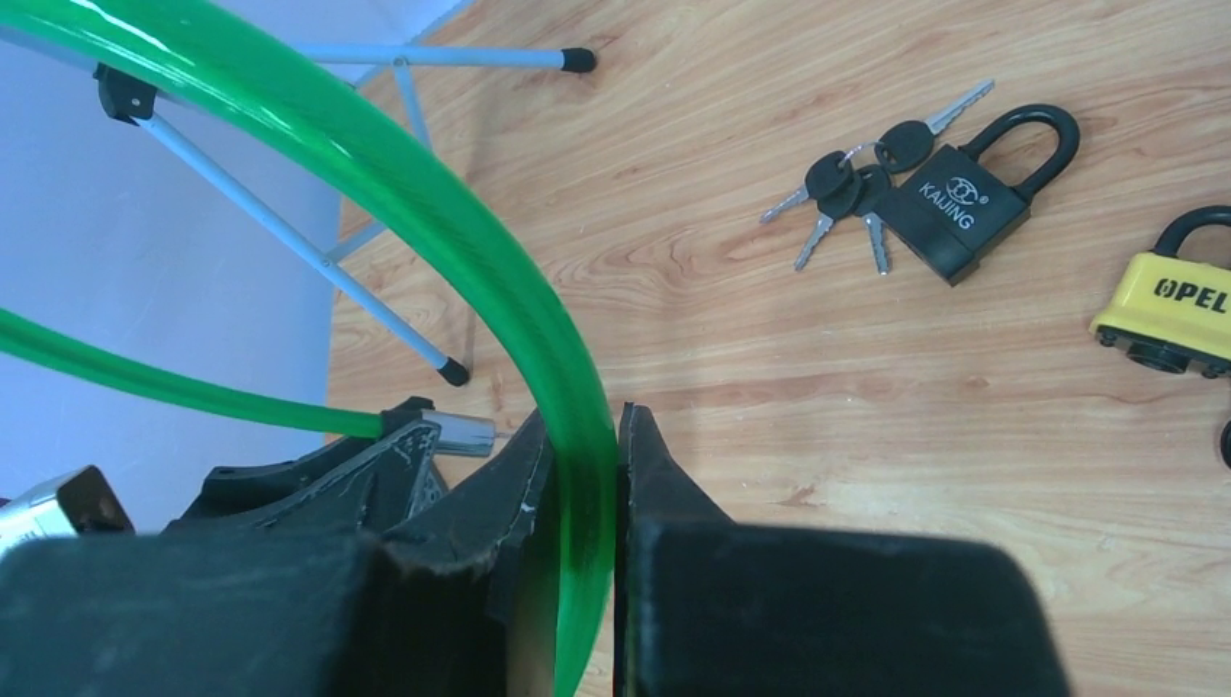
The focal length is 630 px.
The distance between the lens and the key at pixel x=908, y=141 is 335 mm.
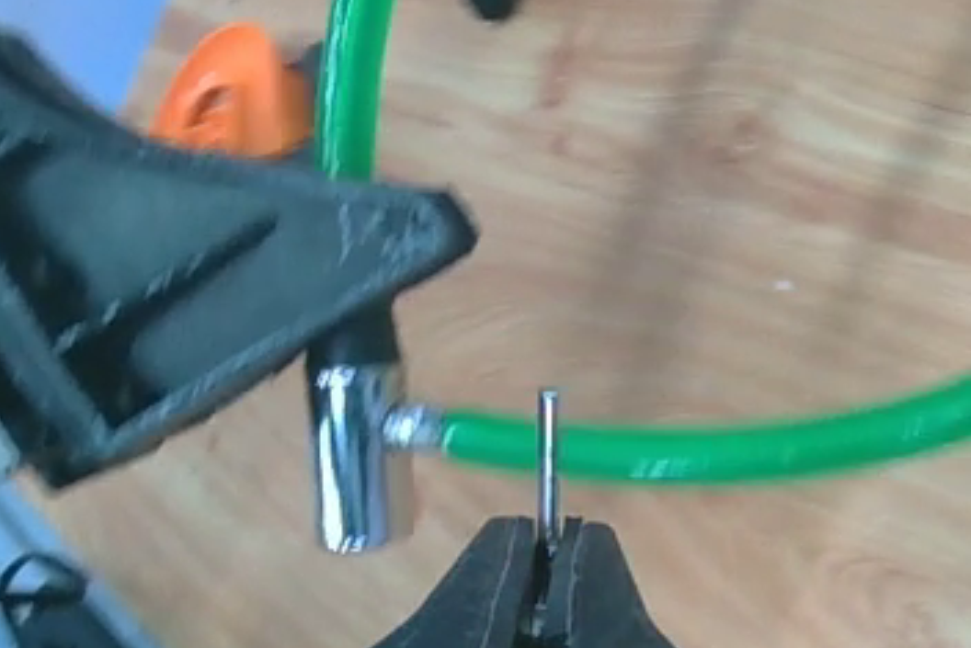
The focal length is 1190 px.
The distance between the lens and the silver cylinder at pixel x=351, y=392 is 248 mm.
